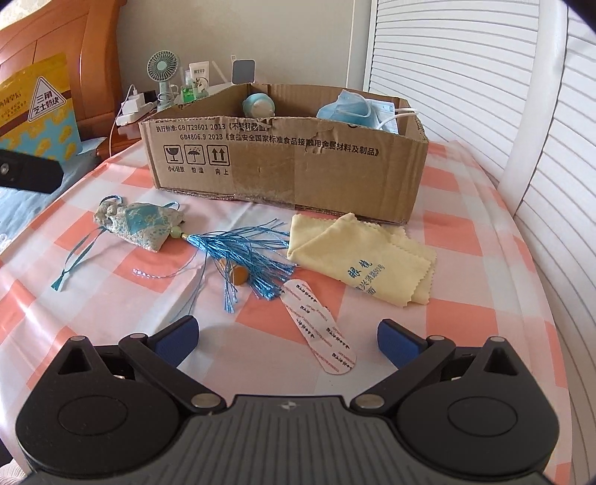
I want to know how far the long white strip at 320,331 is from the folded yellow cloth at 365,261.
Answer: approximately 6.2 cm
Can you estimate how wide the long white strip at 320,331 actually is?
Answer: approximately 2.1 cm
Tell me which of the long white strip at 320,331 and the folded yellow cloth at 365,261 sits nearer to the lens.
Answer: the long white strip
